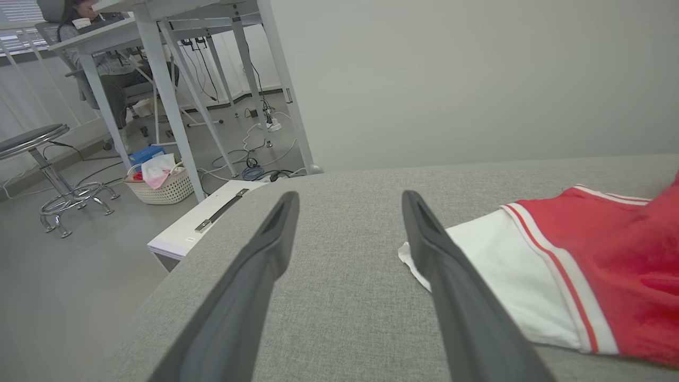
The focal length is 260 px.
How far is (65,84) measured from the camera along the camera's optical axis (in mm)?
2096

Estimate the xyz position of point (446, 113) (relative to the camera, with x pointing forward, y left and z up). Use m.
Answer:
(0.566, -0.238, 0.153)

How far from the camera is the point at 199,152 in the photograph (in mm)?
1794

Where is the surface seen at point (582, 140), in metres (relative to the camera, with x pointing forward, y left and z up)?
(0.532, -0.520, 0.091)

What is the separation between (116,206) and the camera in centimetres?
136.4

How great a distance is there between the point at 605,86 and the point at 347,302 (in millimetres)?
632

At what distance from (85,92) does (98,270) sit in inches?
67.15

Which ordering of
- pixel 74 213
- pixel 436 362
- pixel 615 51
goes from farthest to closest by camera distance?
pixel 74 213 → pixel 615 51 → pixel 436 362

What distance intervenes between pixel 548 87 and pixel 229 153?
162.2 centimetres

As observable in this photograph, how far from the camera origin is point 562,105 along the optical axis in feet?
1.659

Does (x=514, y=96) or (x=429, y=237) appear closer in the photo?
(x=429, y=237)

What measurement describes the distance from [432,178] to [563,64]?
15.04 inches

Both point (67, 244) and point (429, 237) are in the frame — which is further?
point (67, 244)

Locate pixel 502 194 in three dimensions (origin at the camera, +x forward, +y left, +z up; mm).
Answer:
(289, -185, -14)

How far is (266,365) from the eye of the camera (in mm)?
188

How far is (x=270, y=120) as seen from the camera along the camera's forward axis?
206.4 centimetres

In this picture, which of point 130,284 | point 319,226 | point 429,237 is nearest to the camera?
point 429,237

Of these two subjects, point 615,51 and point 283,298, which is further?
point 615,51

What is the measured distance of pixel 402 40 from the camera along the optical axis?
1.659 ft

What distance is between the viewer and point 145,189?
1.182 metres

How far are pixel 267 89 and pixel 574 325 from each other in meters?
3.027

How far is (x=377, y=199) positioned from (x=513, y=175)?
17.5cm

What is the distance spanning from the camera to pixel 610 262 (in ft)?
0.539
